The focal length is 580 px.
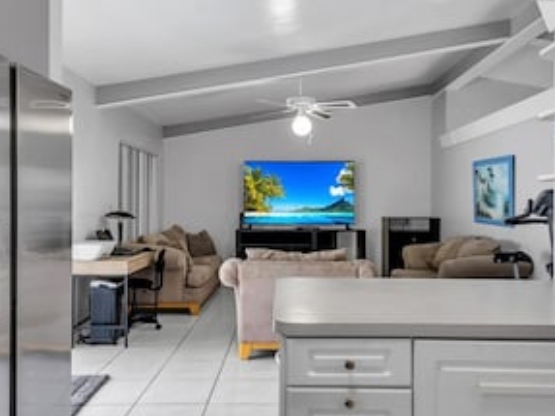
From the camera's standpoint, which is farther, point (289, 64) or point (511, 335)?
point (289, 64)

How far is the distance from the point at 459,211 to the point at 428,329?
6.63 metres

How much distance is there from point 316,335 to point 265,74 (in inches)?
183

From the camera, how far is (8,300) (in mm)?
2129

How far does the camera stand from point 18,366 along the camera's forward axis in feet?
7.22

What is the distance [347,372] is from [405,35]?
4.78 metres

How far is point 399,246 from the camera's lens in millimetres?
9032

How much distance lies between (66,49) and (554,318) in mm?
4273

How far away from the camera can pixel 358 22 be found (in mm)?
5066

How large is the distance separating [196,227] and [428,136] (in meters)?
4.04

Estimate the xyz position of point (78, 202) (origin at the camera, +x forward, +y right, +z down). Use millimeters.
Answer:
(5541, -1876, -65)

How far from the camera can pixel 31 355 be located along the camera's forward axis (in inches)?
91.1

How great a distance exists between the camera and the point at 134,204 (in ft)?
25.7

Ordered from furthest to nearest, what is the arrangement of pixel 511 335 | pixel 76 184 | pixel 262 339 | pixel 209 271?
pixel 209 271 → pixel 76 184 → pixel 262 339 → pixel 511 335

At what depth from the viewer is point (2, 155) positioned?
2068mm

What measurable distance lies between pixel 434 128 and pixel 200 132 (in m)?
3.77

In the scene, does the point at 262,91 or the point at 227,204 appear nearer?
the point at 262,91

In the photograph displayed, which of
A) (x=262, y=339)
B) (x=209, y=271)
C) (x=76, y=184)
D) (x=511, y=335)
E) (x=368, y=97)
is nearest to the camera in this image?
(x=511, y=335)

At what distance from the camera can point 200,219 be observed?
9456 mm

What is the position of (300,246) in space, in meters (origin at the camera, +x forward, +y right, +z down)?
(9.12, 0.36, 0.58)

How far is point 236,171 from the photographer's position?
9.51m

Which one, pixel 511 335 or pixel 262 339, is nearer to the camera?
pixel 511 335

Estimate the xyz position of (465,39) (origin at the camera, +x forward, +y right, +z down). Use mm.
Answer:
(5922, 1939, -1745)
